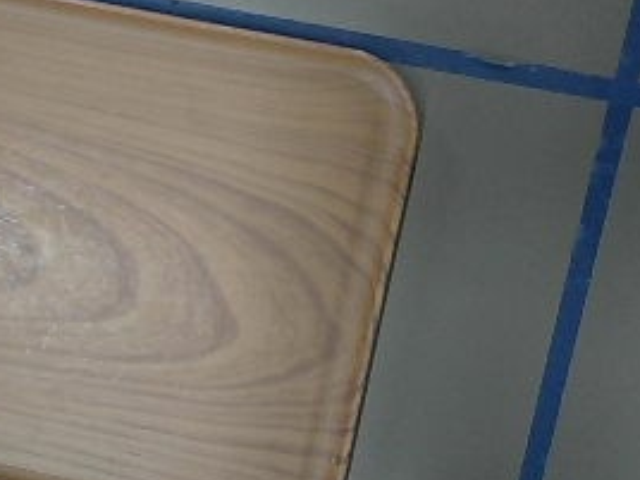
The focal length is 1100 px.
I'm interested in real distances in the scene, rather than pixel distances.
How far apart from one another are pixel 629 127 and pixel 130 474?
0.264 meters

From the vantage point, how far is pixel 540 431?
0.503 m

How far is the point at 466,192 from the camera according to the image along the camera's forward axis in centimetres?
48.4

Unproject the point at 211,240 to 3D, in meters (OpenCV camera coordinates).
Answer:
(-0.047, 0.000, 0.482)

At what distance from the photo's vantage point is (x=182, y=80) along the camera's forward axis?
47.0 cm

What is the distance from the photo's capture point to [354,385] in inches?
19.44

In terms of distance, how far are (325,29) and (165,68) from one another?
0.070 metres

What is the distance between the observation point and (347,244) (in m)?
0.483

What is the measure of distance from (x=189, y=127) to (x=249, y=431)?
0.451ft

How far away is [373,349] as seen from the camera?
0.492 meters

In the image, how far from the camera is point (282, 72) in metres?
0.471

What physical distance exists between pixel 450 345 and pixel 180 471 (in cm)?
13.2

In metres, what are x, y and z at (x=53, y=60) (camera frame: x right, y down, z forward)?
(-0.115, -0.078, 0.467)

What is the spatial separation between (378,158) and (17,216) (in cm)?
16.0

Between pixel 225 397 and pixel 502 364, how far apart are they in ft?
0.398

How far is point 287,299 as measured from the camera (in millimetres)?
487

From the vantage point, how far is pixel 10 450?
1.626 ft

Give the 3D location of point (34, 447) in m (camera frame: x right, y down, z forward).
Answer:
(-0.129, 0.095, 0.496)
